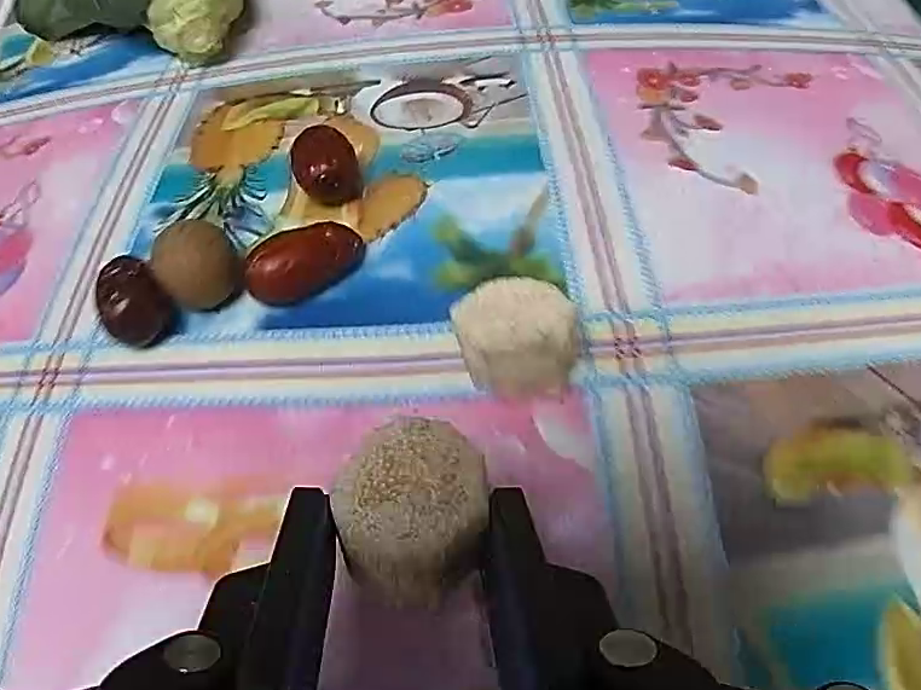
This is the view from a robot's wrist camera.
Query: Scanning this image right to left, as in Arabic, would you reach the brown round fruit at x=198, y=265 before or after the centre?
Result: After
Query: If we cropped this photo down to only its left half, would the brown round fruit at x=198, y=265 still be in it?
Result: Yes
